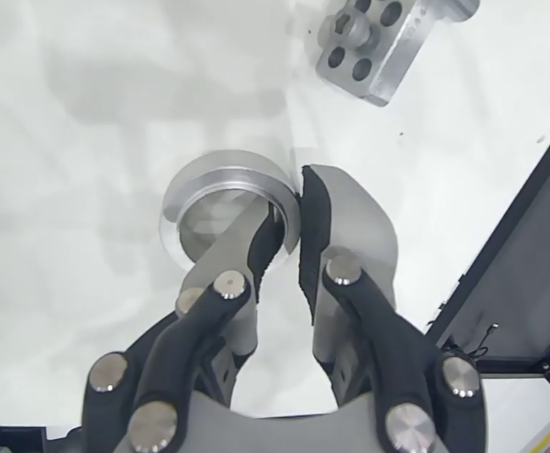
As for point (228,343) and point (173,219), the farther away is point (173,219).
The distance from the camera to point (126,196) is 0.12 metres.
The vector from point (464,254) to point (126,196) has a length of 0.16 metres.
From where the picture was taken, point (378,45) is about 0.08 metres away.
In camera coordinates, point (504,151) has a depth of 0.14 metres.
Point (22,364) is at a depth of 0.15 metres.
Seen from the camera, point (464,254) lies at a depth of 0.17 metres.
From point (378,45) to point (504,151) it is 0.09 metres.
